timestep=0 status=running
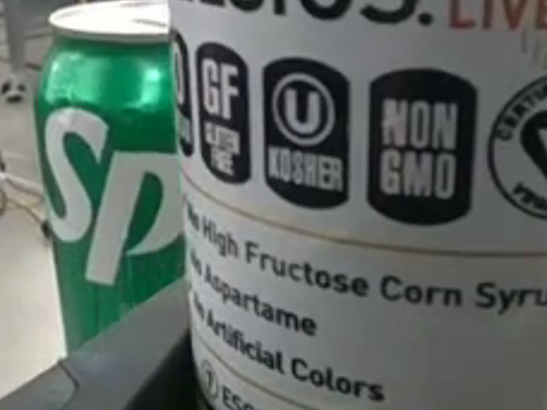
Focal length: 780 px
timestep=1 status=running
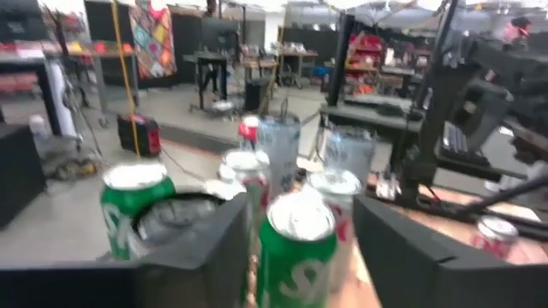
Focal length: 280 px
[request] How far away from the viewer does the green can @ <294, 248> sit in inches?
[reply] 8 inches or so.
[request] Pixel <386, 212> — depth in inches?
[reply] It's 3 inches away.
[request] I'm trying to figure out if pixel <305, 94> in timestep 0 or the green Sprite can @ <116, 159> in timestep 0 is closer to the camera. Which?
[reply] Pixel <305, 94> in timestep 0 is closer.
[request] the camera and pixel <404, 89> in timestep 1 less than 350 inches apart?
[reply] Yes
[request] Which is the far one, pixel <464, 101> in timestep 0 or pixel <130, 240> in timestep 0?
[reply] Pixel <130, 240> in timestep 0 is further away.
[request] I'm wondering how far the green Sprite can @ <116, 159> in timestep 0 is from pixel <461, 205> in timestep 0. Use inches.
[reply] It's about 5 inches.
